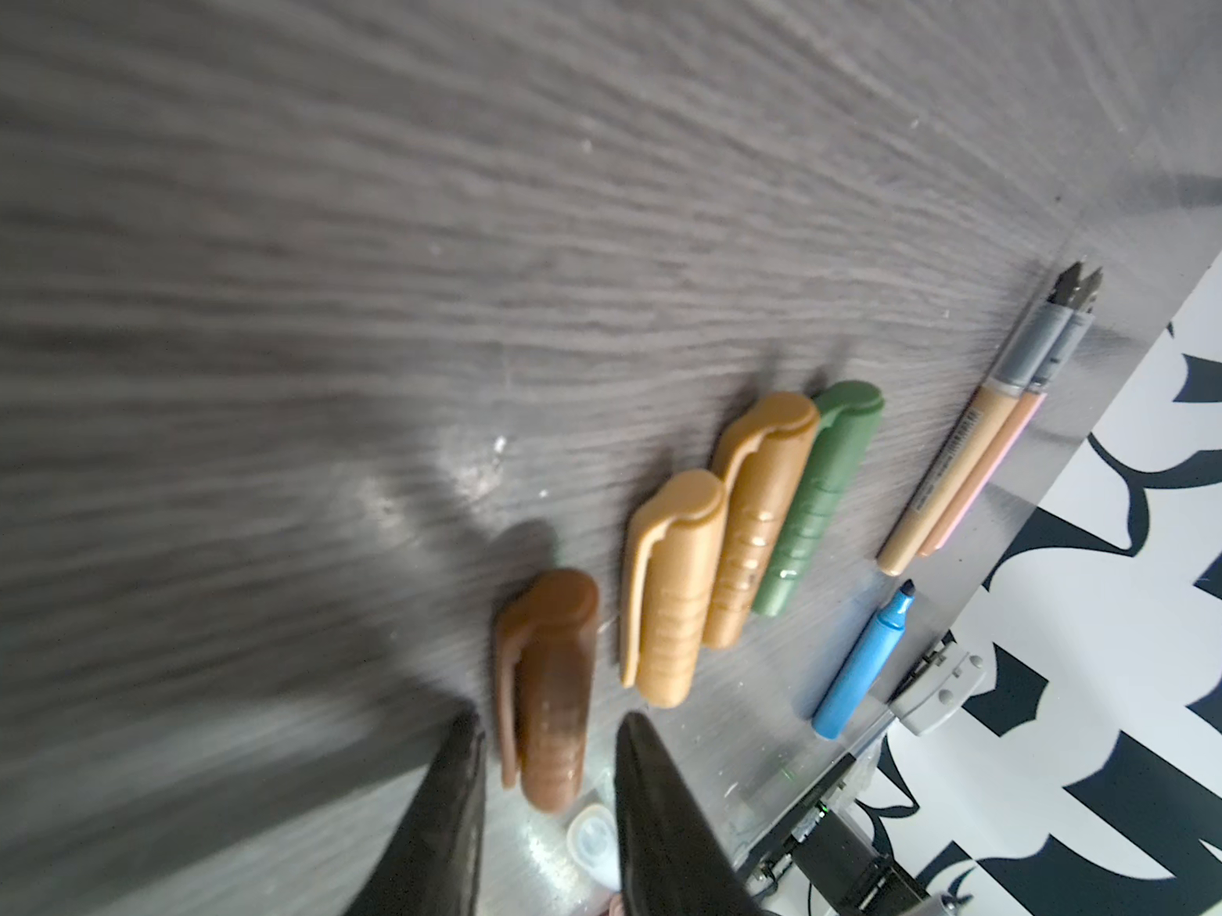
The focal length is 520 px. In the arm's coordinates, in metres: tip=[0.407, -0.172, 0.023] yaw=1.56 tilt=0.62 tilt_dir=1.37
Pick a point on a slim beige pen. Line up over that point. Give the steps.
Slim beige pen: at (1036, 334)
Where the gripper would land: (542, 751)
Gap right in the picture ≈ 0.208 m
Gap up in the picture ≈ 0.026 m
Picture right, in the arm's axes = (cos(yaw), sin(yaw)) = (cos(1.56), sin(1.56)) = (0.011, 1.000)
Picture up, in the arm's axes = (-sin(yaw), cos(yaw)) = (-1.000, 0.011)
Move = gap right × picture right + gap up × picture up = 0.208 × (0.011, 1.000) + 0.026 × (-1.000, 0.011) = (-0.024, 0.208) m
Goal = tip + move = (0.407, -0.172) + (-0.024, 0.208) = (0.383, 0.036) m
Length of the move = √((-0.024)² + 0.208²) = 0.209 m
Lined up before moving (within 0.02 m)? 0.209 ≥ 0.02, so no
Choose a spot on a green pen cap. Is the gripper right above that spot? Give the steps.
Green pen cap: at (849, 402)
Where the gripper would land: (542, 751)
Gap right in the picture ≈ 0.078 m
Gap up in the picture ≈ 0.042 m
Picture right, in the arm's axes = (cos(yaw), sin(yaw)) = (cos(1.56), sin(1.56)) = (0.011, 1.000)
Picture up, in the arm's axes = (-sin(yaw), cos(yaw)) = (-1.000, 0.011)
Move = gap right × picture right + gap up × picture up = 0.078 × (0.011, 1.000) + 0.042 × (-1.000, 0.011) = (-0.041, 0.078) m
Goal = tip + move = (0.407, -0.172) + (-0.041, 0.078) = (0.366, -0.094) m
Length of the move = √((-0.041)² + 0.078²) = 0.088 m
Lined up (within 0.02 m)? 0.088 ≥ 0.02, so no
